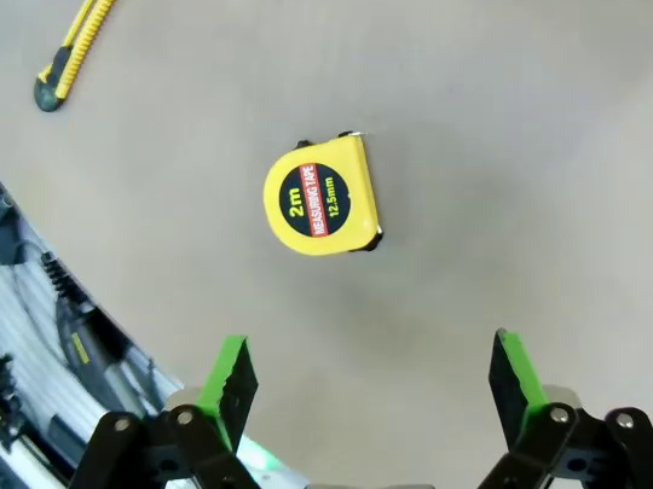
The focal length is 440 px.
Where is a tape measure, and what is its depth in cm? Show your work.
Pixel: (317, 192)
Edge pixels: (306, 141), (330, 253)
Apparent span = sqrt((330 - 306)^2 + (253 - 141)^2) = 115 px
True span ≈ 6.0 cm
Depth = focal length * true span / apparent span = 440 * 6.0 / 115 = 23.0 cm
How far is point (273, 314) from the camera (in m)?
0.267
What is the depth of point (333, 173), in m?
0.222
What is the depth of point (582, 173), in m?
0.225
